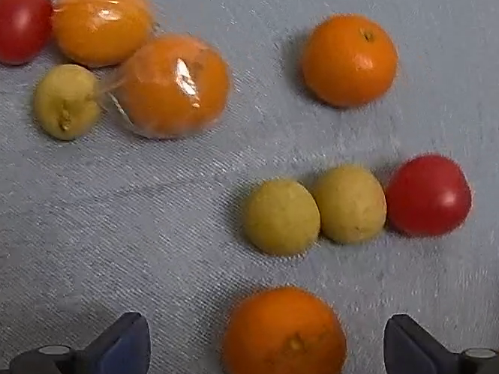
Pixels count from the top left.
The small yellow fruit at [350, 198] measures 1.0 inches across.
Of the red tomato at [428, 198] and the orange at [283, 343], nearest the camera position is the orange.
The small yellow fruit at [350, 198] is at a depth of 7.6 inches.
